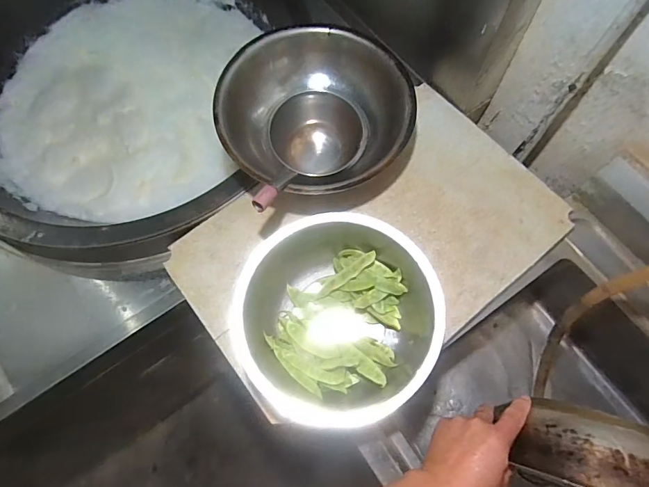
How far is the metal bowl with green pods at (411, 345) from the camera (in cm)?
59.8
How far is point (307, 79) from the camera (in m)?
0.637
